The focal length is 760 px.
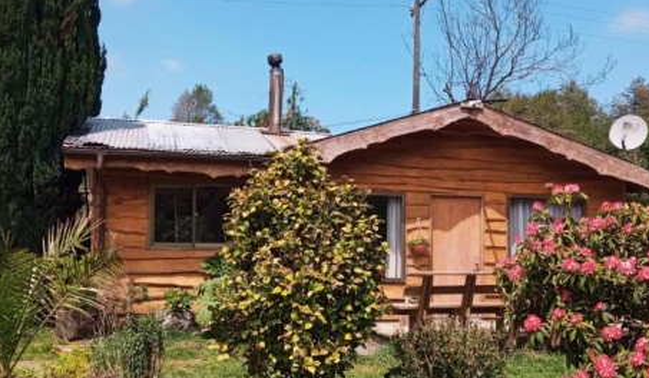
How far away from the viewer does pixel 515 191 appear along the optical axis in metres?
13.4

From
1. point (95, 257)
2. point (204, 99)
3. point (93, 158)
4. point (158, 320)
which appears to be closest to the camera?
point (95, 257)

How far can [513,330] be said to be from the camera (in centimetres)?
953

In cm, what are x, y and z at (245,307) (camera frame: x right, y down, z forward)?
(-65, 97, 623)

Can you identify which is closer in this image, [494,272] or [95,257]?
[95,257]

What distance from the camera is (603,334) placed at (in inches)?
271

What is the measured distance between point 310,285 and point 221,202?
268 inches

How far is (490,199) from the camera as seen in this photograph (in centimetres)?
1328

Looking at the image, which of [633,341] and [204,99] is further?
[204,99]

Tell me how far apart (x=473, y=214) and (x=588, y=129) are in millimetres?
32275

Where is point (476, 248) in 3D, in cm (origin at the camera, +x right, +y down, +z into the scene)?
(265, 104, 1316)

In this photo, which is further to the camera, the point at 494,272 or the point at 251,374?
the point at 494,272

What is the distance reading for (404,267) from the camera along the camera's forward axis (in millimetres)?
12794

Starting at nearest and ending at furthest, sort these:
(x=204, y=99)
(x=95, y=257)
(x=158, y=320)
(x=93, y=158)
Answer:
(x=95, y=257)
(x=158, y=320)
(x=93, y=158)
(x=204, y=99)

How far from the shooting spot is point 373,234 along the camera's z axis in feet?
21.8

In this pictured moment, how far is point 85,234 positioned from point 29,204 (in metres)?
5.64

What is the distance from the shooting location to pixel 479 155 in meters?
13.2

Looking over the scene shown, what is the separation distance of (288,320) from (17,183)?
7.39m

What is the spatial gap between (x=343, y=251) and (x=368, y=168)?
6363 millimetres

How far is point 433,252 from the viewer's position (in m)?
12.9

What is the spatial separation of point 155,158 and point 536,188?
6.64 meters

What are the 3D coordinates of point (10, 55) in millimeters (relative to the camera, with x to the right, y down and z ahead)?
(-4883, -2079, 12152)

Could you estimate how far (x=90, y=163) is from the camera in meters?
11.5
